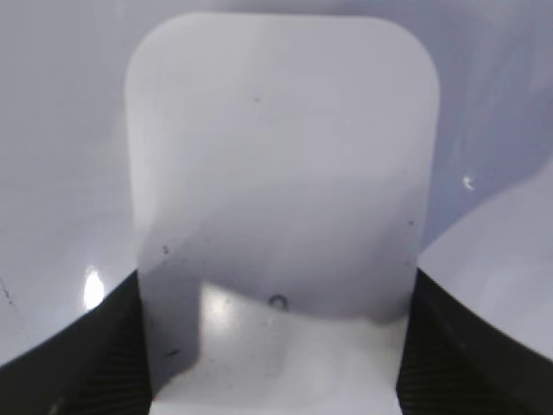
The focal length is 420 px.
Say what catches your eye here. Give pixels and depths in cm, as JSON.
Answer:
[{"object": "eraser", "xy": [281, 173], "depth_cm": 8.7}]

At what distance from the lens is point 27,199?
0.12 m

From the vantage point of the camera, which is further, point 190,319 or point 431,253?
point 431,253

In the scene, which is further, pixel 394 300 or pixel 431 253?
pixel 431 253

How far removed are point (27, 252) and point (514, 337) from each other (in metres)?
0.17

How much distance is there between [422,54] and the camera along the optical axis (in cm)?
8.3

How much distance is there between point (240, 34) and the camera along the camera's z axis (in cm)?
8.1

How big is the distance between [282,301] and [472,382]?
0.04 m

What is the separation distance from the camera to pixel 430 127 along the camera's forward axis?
0.09 m

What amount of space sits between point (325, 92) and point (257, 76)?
14 mm

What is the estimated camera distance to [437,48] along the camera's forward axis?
113mm

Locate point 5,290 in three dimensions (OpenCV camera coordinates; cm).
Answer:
(-8.2, 3.0, 12.8)

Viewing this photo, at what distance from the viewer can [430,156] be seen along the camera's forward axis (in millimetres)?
88

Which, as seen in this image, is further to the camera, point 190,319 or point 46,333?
point 46,333

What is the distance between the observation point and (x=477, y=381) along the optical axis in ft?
0.22

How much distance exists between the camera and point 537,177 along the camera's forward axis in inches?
5.17

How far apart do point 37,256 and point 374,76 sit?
0.11 metres

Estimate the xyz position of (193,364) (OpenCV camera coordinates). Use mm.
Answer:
(-20, 40, 100)
